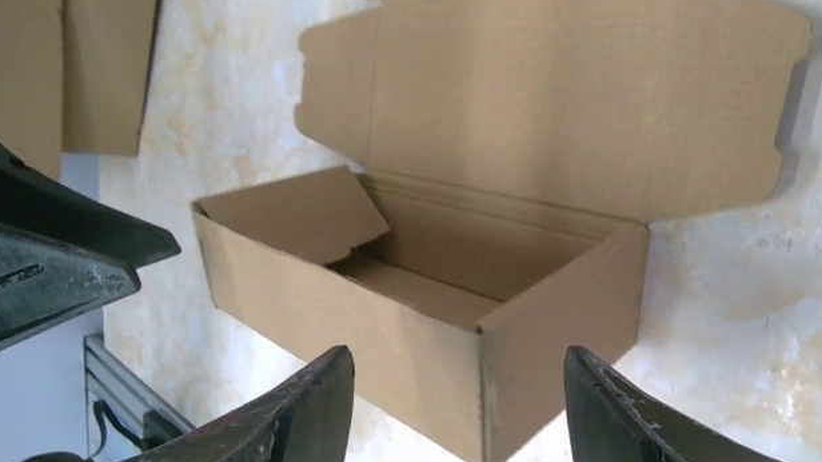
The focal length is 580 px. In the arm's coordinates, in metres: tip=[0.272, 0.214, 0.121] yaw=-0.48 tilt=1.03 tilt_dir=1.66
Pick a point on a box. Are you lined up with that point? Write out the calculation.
Box: pixel (550, 94)
Going straight down, the gripper lands at: (508, 346)
Error right in the image ≈ -0.043 m (measured in the arm's xy plane; from this camera angle, the point appears right of the landing spot)
Error up in the image ≈ 0.094 m
Image right, in the arm's axes = (cos(yaw), sin(yaw)) = (cos(-0.48), sin(-0.48)) = (0.887, -0.462)
Image up, in the arm's axes = (-sin(yaw), cos(yaw)) = (0.462, 0.887)
Move = error right × image right + error up × image up = -0.043 × (0.887, -0.462) + 0.094 × (0.462, 0.887) = (0.005, 0.103) m
Target = tip + move = (0.272, 0.214) + (0.005, 0.103) = (0.277, 0.317) m
Distance to move = √(0.005² + 0.103²) = 0.103 m
Lined up (within 0.02 m)? 0.103 ≥ 0.02, so no
